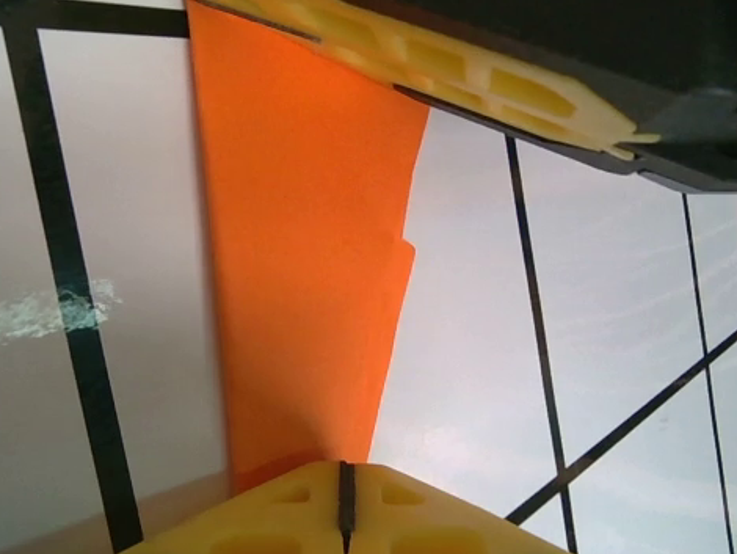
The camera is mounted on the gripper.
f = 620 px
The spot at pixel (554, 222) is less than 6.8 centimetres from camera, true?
No.
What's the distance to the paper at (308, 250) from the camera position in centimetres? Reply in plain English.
Maybe 9.8 centimetres.
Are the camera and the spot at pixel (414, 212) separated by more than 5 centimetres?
Yes.
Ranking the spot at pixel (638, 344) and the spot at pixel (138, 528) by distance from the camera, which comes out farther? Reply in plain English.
My answer is the spot at pixel (638, 344).
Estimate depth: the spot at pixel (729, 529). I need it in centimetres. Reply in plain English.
Maybe 22.5 centimetres.
